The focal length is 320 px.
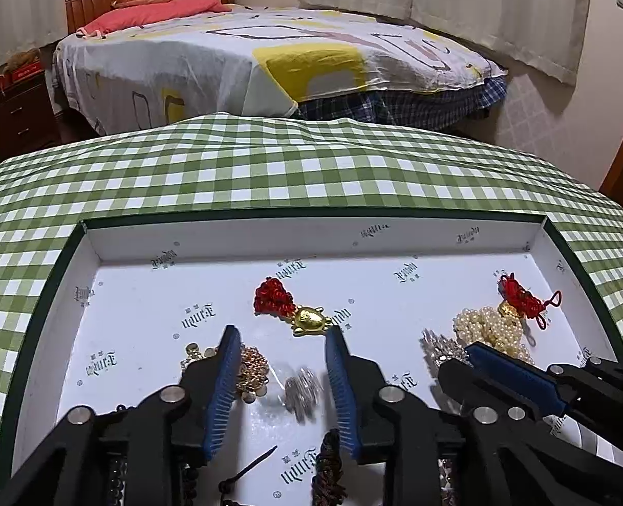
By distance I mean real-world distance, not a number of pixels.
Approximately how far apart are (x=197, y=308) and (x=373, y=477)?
0.388 ft

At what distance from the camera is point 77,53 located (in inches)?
34.66

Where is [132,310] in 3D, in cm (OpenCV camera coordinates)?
(-9.5, 3.1, 14.8)

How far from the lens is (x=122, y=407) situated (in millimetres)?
111

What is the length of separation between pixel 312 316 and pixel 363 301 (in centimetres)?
3.3

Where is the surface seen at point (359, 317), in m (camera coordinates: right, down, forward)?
(0.025, 0.034, 0.161)

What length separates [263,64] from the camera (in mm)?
338

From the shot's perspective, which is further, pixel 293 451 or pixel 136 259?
pixel 136 259

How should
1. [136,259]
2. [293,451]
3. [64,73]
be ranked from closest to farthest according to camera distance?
[293,451]
[136,259]
[64,73]

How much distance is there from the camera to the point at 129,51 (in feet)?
1.751

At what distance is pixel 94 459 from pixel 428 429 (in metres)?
0.078

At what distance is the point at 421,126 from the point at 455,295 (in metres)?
0.717

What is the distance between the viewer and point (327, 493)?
0.293 ft

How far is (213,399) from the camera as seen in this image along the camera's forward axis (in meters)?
0.072

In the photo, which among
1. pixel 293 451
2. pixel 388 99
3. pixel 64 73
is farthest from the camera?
pixel 64 73

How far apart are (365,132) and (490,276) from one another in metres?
0.254

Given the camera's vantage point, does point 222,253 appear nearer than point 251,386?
No

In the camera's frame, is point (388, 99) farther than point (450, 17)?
No

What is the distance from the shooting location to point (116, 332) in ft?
0.451

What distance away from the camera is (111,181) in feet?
0.751

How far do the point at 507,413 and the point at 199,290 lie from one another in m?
0.152

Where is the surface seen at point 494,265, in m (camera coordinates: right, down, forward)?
(0.131, 0.009, 0.198)

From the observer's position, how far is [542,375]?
9.6cm
